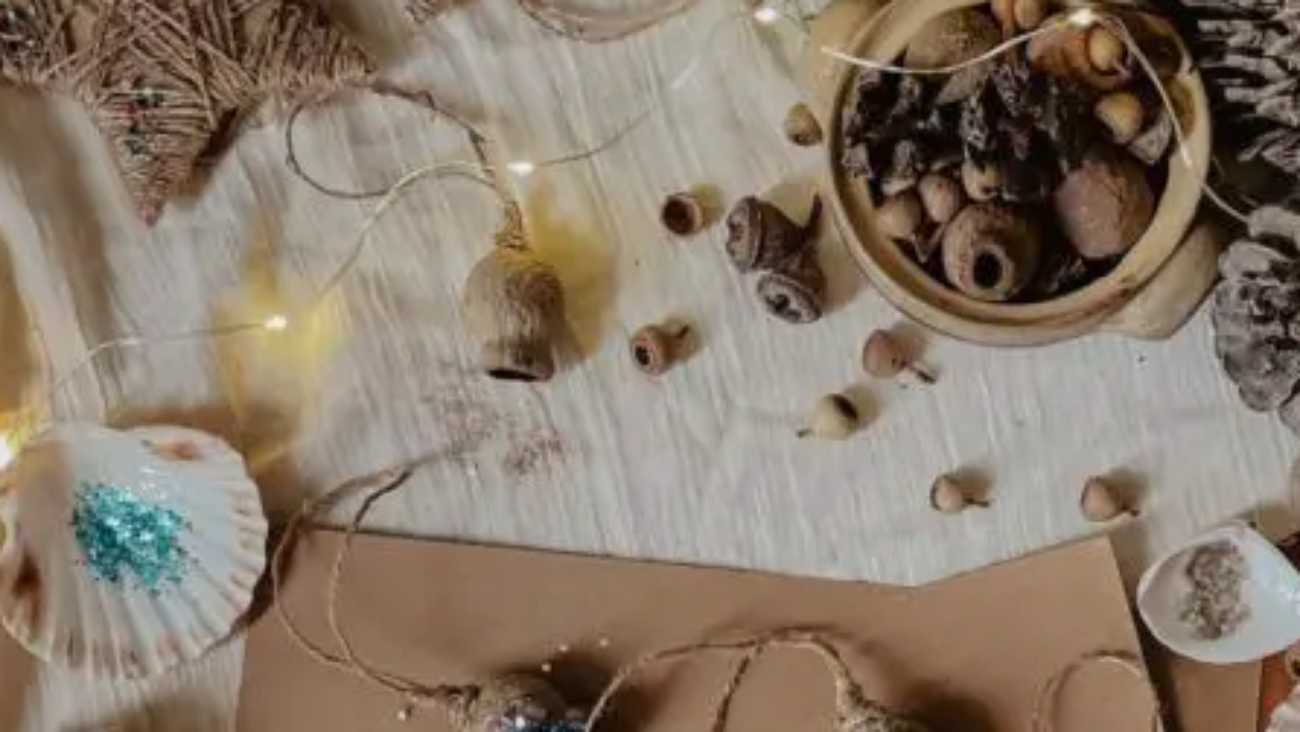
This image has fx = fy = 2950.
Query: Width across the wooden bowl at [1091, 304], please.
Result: 0.113 m.
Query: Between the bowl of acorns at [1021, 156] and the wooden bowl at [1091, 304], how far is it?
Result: 0.047 m.
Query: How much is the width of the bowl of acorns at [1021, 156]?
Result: 0.128 m.
